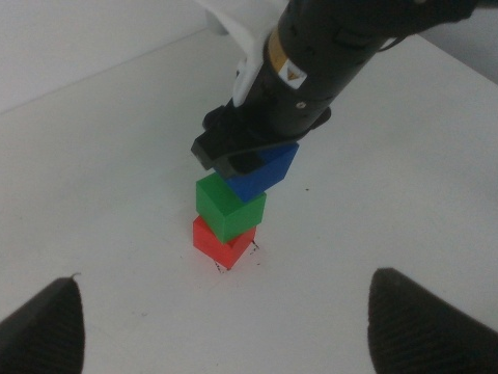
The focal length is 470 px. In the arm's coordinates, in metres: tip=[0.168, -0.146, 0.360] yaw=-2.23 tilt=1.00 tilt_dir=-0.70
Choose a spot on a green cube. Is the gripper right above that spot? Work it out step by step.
Green cube: at (232, 216)
Spot straight below the gripper: below the picture
Gap right in the picture ≈ 0.033 m
Gap up in the picture ≈ 0.195 m
Picture right, in the arm's axes = (cos(yaw), sin(yaw)) = (cos(-2.23), sin(-2.23)) = (-0.612, -0.790)
Picture up, in the arm's axes = (-sin(yaw), cos(yaw)) = (0.790, -0.612)
Move = gap right · picture right + gap up · picture up = 0.033 · (-0.612, -0.790) + 0.195 · (0.790, -0.612) = (0.134, -0.145) m
Target = tip + move = (0.168, -0.146) + (0.134, -0.145) = (0.302, -0.291) m
Distance to move = √(0.134² + (-0.145)²) = 0.197 m
Lined up (within 0.02 m)? 0.197 ≥ 0.02, so no
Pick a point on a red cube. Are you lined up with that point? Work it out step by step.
Red cube: at (225, 252)
Spot straight below the gripper: below the picture
Gap right in the picture ≈ 0.030 m
Gap up in the picture ≈ 0.193 m
Picture right, in the arm's axes = (cos(yaw), sin(yaw)) = (cos(-2.23), sin(-2.23)) = (-0.612, -0.790)
Picture up, in the arm's axes = (-sin(yaw), cos(yaw)) = (0.790, -0.612)
Move = gap right · picture right + gap up · picture up = 0.030 · (-0.612, -0.790) + 0.193 · (0.790, -0.612) = (0.134, -0.142) m
Target = tip + move = (0.168, -0.146) + (0.134, -0.142) = (0.302, -0.288) m
Distance to move = √(0.134² + (-0.142)²) = 0.195 m
Lined up (within 0.02 m)? 0.195 ≥ 0.02, so no
